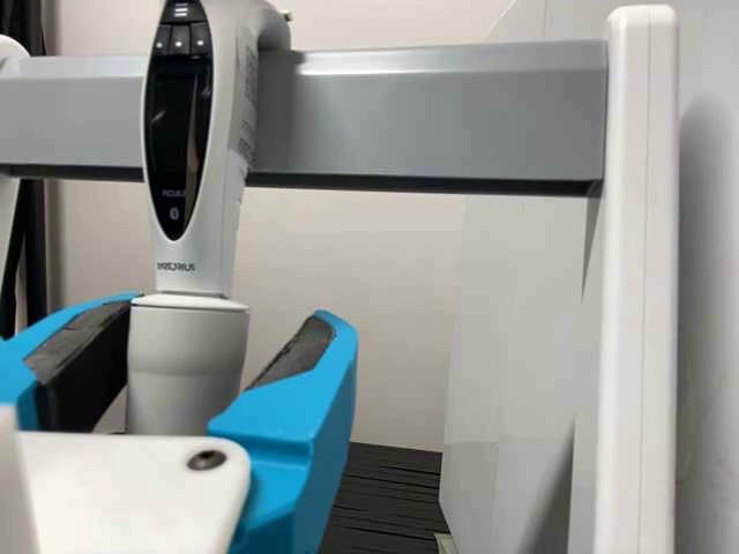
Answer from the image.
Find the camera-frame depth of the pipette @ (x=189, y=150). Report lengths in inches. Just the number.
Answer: 6.3
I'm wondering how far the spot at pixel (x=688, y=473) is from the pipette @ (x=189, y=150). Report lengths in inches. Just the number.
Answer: 8.1
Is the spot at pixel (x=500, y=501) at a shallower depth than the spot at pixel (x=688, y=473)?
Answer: Nope
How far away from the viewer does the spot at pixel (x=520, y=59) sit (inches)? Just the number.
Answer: 7.1
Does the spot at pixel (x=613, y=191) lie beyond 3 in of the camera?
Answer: Yep
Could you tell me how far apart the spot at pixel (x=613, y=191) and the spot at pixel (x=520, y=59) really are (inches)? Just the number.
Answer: 2.3
